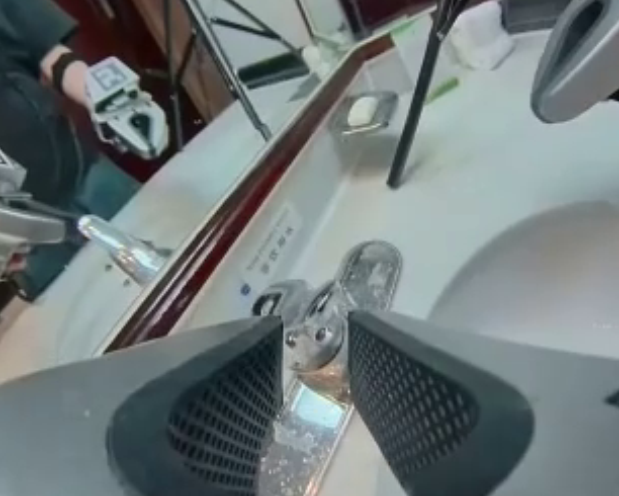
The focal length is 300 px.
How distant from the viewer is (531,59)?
435mm

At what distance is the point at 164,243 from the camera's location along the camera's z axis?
0.51 meters

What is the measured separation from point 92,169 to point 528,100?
3.054 ft

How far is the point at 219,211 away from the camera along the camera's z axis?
0.27 metres

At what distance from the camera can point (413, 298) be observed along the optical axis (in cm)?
28.6

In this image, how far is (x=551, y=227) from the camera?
26.2 centimetres

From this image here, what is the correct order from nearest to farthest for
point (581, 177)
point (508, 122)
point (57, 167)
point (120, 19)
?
point (581, 177) < point (508, 122) < point (57, 167) < point (120, 19)

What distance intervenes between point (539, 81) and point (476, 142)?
235mm

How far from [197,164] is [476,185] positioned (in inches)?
23.68

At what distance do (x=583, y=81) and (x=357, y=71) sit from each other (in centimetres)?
38.6

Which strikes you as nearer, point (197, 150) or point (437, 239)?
point (437, 239)

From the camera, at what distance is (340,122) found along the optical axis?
37.3cm

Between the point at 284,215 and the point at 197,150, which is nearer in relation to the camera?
the point at 284,215

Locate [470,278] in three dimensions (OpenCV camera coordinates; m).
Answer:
(0.150, 0.034, 0.275)

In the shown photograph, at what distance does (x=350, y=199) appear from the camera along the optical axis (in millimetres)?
406

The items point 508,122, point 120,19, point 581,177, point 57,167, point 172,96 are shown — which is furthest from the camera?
point 120,19

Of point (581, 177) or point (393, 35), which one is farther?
point (393, 35)

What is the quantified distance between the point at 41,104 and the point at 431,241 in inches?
31.77

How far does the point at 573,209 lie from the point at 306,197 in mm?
298

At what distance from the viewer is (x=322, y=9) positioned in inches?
24.76

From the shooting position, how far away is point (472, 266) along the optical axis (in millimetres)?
280

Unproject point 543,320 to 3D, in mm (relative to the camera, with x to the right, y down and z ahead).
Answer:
(192, 71, 225)

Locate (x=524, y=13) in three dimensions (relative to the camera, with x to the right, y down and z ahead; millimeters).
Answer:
(487, -482, 449)
